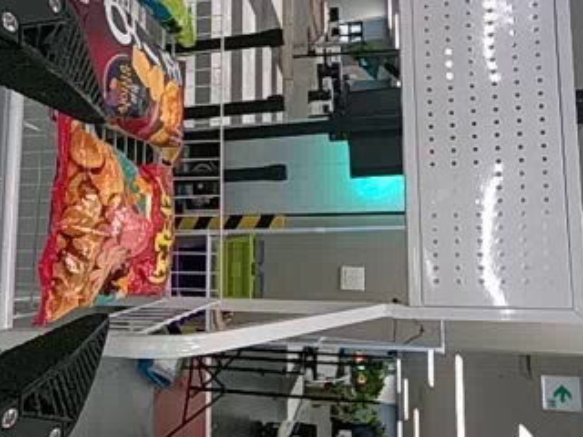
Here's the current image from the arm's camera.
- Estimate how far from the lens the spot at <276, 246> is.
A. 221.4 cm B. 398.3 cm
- A
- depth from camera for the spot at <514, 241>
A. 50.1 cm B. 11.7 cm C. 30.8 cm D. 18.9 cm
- A
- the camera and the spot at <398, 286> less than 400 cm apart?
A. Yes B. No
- A
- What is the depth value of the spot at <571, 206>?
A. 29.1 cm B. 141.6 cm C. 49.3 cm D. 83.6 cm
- C
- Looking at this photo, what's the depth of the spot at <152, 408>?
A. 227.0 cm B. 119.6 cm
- A
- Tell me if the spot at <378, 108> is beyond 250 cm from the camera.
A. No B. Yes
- A
